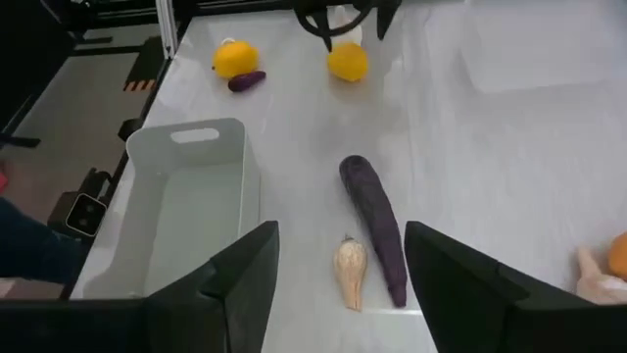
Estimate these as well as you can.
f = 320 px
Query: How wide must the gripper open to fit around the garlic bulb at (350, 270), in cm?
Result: About 3.0 centimetres across.
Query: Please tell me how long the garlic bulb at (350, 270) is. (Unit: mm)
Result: Roughly 62 millimetres at its longest.
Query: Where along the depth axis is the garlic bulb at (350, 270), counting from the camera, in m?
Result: 0.303 metres or so.
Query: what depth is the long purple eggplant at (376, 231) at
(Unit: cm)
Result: About 32.2 centimetres.
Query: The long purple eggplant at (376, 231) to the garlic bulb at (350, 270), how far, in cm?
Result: 4.8 centimetres or so.
